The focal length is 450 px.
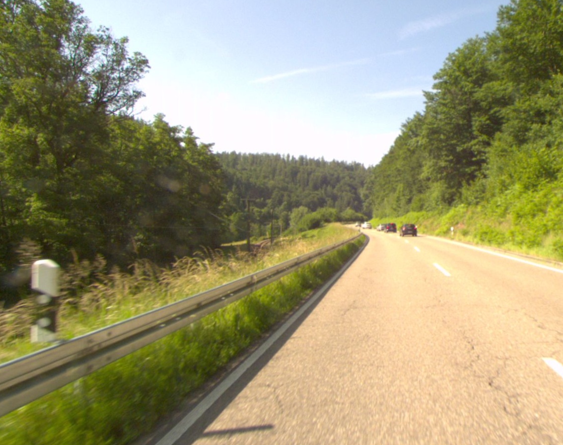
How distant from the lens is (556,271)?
12270 millimetres

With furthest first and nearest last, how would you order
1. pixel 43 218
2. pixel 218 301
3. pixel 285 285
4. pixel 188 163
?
pixel 188 163 → pixel 43 218 → pixel 285 285 → pixel 218 301

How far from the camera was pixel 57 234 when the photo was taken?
1667 inches

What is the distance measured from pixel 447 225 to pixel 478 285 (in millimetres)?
35812

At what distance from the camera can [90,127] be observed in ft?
137

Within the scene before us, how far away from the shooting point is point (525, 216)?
21680mm

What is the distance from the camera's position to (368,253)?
2432 cm

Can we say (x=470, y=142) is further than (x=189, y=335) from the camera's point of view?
Yes

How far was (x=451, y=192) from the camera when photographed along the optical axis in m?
66.0

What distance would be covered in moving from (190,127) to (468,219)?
60.5 metres

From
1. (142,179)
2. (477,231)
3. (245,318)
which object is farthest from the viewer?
(142,179)

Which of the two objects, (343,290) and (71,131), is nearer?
(343,290)

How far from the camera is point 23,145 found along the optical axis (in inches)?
1782

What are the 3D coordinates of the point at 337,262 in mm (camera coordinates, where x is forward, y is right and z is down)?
(17403, 2320, 1565)

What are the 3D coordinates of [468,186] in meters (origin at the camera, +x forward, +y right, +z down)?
(48.79, 21.81, -4.20)

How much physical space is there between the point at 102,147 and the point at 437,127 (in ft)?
124

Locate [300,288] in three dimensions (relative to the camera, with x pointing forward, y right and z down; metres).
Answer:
(10.79, 0.56, 1.54)

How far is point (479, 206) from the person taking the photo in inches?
1588

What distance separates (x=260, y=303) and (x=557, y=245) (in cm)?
1154

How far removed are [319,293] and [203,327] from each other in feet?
18.5

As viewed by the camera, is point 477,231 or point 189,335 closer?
point 189,335

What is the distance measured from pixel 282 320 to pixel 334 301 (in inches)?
87.1

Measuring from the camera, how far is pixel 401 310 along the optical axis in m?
8.40
